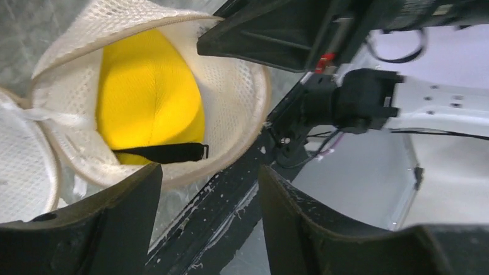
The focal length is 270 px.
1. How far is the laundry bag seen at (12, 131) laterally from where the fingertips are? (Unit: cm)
Approximately 16.1 centimetres left.
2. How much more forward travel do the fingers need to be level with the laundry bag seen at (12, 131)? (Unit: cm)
5.8 centimetres more.
